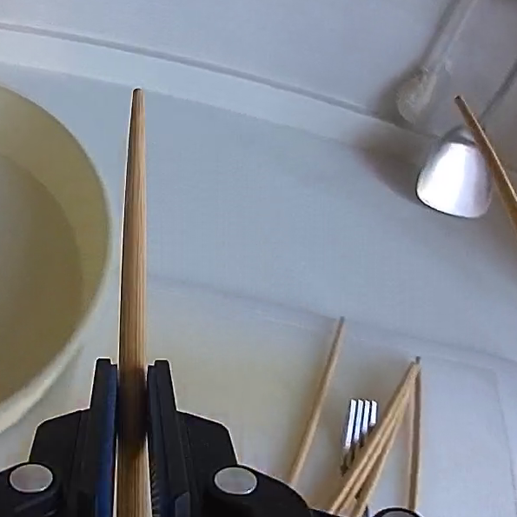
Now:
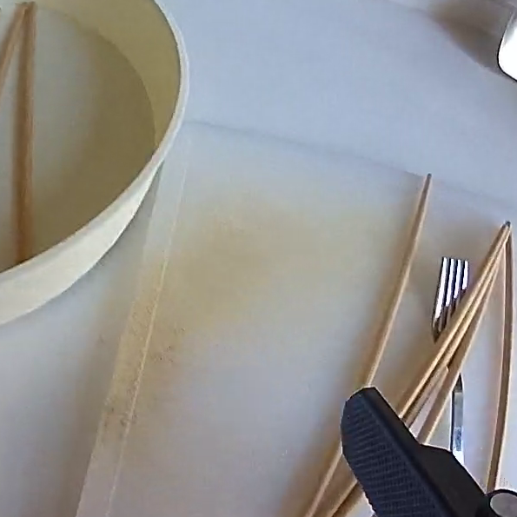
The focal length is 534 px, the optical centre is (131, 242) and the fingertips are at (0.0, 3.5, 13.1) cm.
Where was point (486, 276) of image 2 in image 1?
[393, 413]
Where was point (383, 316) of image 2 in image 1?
[293, 457]
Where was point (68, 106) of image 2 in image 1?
[5, 252]
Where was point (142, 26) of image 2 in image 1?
[76, 178]
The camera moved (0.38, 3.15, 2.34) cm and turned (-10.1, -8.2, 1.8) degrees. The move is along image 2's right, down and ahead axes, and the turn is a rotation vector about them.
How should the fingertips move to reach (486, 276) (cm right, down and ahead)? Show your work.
Match in image 1: (393, 413)
Lens distortion: too large to triangulate
Estimated depth ≈ 26.9 cm
Right of the camera ≈ 21.3 cm
Down from the camera ≈ 2.1 cm
Offset = (right, down, depth) − fingertips = (21.3, 2.1, 26.9) − (0.0, 3.5, 13.1) = (21.3, -1.4, 13.8) cm
Is that point where the fingertips would close? no
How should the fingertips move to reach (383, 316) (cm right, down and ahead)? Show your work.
Match in image 1: (293, 457)
Lens distortion: too large to triangulate
Estimated depth ≈ 27.0 cm
Right of the camera ≈ 13.9 cm
Down from the camera ≈ 4.1 cm
Offset = (right, down, depth) − fingertips = (13.9, 4.1, 27.0) − (0.0, 3.5, 13.1) = (13.9, 0.6, 13.9) cm
Is that point where the fingertips would close? no
